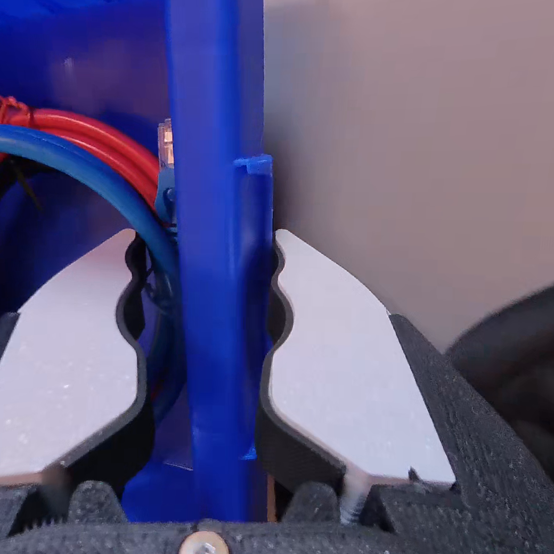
Prompt: Is point [162, 171] set back farther from the camera than point [197, 553]?
Response: Yes.

Prompt: distance point [404, 165] and point [259, 353]
In cm, please.
Response: 7.0 cm

Prompt: In this image, is point [404, 165] over 6 cm away from the camera?
Response: Yes.

Prompt: If you measured straight from point [162, 171] to point [197, 553] with a ruler, what would you get (cm)?
Response: Somewhere around 8.8 cm.

Prompt: From the camera, how far is point [376, 160] (cm)?
Response: It's about 13.5 cm away.

Prompt: Which one is deeper in the image, point [259, 353] or point [467, 439]?
Response: Point [259, 353] is further.

Prompt: Range to point [262, 335] (cm)?
Response: Estimated at 12.0 cm.

